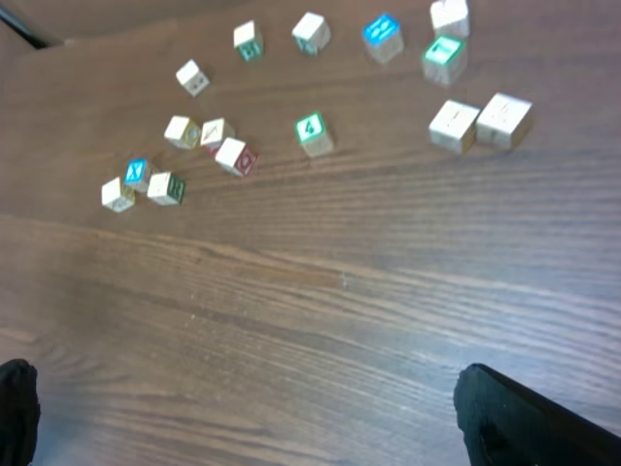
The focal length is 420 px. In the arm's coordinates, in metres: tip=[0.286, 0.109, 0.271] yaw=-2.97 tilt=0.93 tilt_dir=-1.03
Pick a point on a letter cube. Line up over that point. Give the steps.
Letter cube: pixel (445, 56)
Spot straight below the gripper: (416, 407)
Error right in the picture ~ 0.072 m
Error up in the picture ~ 0.298 m
Picture right, in the arm's axes = (cos(yaw), sin(yaw)) = (cos(-2.97), sin(-2.97)) = (-0.985, -0.171)
Picture up, in the arm's axes = (-sin(yaw), cos(yaw)) = (0.171, -0.985)
Move = error right * picture right + error up * picture up = 0.072 * (-0.985, -0.171) + 0.298 * (0.171, -0.985) = (-0.020, -0.306) m
Goal = tip + move = (0.286, 0.109) + (-0.020, -0.306) = (0.266, -0.197) m
Distance to move = sqrt((-0.020)**2 + (-0.306)**2) = 0.307 m
Already lined up (within 0.02 m)? 0.307 >= 0.02, so no
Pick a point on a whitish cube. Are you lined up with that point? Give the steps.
Whitish cube: pixel (382, 33)
Spot straight below the gripper: (416, 407)
Error right in the picture ~ 0.021 m (measured in the arm's xy plane; from this camera angle, the point appears left of the landing spot)
Error up in the picture ~ 0.356 m
Picture right, in the arm's axes = (cos(yaw), sin(yaw)) = (cos(-2.97), sin(-2.97)) = (-0.985, -0.171)
Picture up, in the arm's axes = (-sin(yaw), cos(yaw)) = (0.171, -0.985)
Move = error right * picture right + error up * picture up = 0.021 * (-0.985, -0.171) + 0.356 * (0.171, -0.985) = (0.040, -0.354) m
Goal = tip + move = (0.286, 0.109) + (0.040, -0.354) = (0.326, -0.245) m
Distance to move = sqrt(0.040**2 + (-0.354)**2) = 0.356 m
Lined up (within 0.02 m)? 0.356 >= 0.02, so no
